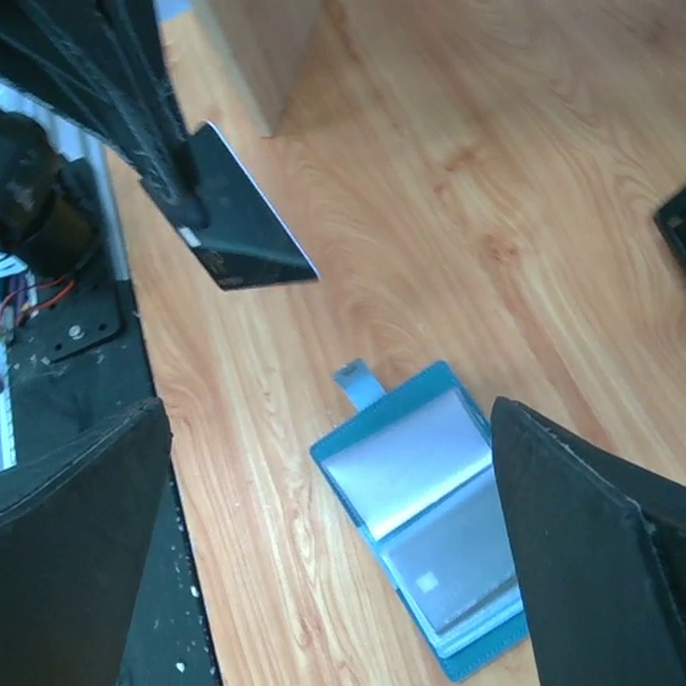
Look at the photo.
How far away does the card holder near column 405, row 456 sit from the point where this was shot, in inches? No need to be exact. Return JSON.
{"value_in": 15}
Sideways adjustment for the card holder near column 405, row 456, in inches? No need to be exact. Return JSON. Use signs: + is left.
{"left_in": -2}
